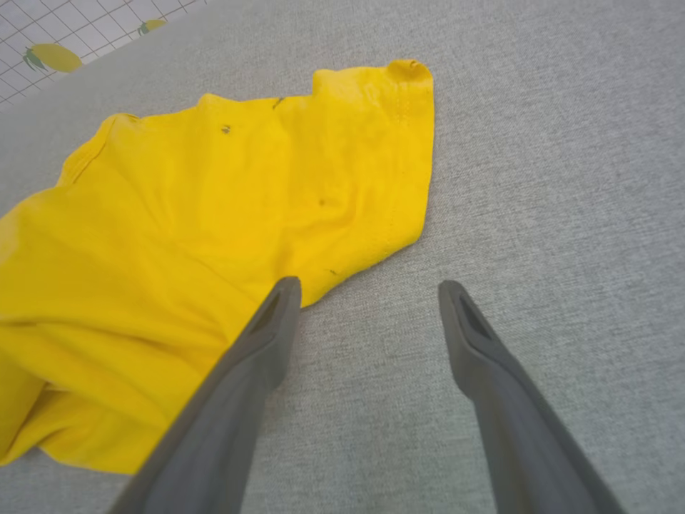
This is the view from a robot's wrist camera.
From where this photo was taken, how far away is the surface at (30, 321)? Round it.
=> ~13 centimetres
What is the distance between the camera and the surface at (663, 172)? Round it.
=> ~13 centimetres
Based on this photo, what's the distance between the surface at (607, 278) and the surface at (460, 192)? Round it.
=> ~6 centimetres
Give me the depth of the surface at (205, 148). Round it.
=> ~19 centimetres
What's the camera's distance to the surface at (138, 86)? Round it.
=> ~28 centimetres
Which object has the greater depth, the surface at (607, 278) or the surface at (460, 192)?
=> the surface at (460, 192)
